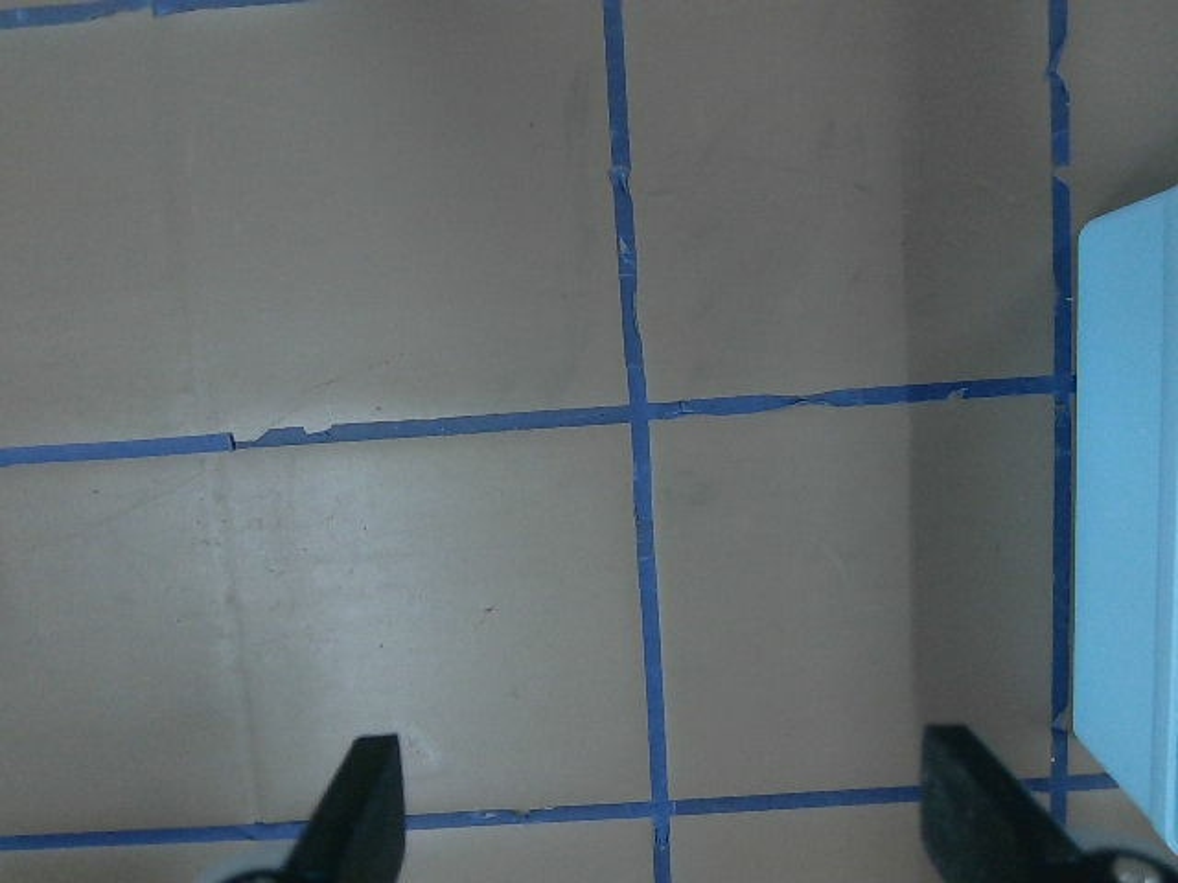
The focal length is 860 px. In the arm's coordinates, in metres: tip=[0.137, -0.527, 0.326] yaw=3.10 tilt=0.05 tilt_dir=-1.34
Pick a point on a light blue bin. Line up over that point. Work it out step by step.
Light blue bin: at (1127, 446)
Where the gripper would land: (624, 506)
Offset right in the picture ≈ 0.256 m
Offset up in the picture ≈ 0.033 m
Picture right, in the arm's axes = (cos(yaw), sin(yaw)) = (cos(3.10), sin(3.10)) = (-0.999, 0.042)
Picture up, in the arm's axes = (-sin(yaw), cos(yaw)) = (-0.042, -0.999)
Move = offset right × picture right + offset up × picture up = 0.256 × (-0.999, 0.042) + 0.033 × (-0.042, -0.999) = (-0.257, -0.022) m
Goal = tip + move = (0.137, -0.527) + (-0.257, -0.022) = (-0.120, -0.549) m
Distance to move = √((-0.257)² + (-0.022)²) = 0.258 m
Lined up before moving (within 0.02 m)? 0.258 ≥ 0.02, so no
